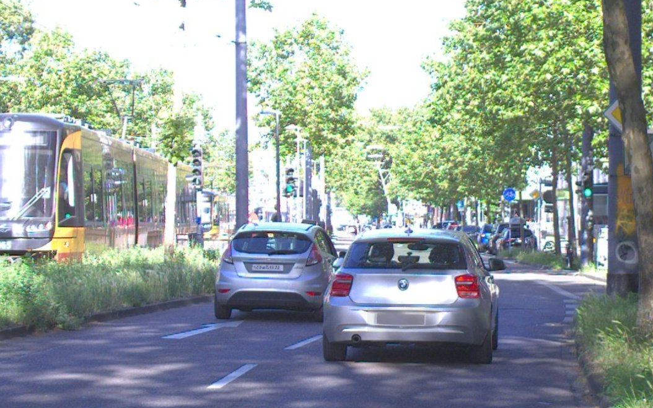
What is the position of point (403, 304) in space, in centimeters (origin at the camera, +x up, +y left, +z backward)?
(-100, -76, -2109)

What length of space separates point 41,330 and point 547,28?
108 ft

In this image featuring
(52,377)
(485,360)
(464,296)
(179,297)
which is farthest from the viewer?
(179,297)

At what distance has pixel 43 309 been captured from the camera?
2607 cm

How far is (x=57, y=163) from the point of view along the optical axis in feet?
166

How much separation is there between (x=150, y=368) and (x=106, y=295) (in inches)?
334

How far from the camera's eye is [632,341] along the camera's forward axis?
1978 cm

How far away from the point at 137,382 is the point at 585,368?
4992mm

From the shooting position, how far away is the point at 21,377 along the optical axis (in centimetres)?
1971

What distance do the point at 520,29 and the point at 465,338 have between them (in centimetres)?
3962

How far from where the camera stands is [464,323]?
21.0 m

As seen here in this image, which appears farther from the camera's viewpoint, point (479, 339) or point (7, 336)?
point (7, 336)

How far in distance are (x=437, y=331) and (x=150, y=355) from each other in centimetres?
361

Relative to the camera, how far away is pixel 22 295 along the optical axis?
85.1 ft

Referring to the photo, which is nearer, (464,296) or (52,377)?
(52,377)

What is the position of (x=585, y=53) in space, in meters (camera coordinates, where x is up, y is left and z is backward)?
(3.76, -6.50, -53.38)

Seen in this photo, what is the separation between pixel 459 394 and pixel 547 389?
1.01 m

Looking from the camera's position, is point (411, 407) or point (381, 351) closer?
point (411, 407)

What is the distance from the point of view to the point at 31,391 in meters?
18.3

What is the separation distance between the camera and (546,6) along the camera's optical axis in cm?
5476

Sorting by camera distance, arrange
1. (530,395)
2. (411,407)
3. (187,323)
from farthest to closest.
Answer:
(187,323) > (530,395) > (411,407)

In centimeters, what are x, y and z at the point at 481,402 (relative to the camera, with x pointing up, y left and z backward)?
(-164, -129, -1764)

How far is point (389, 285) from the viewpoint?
21.2 m
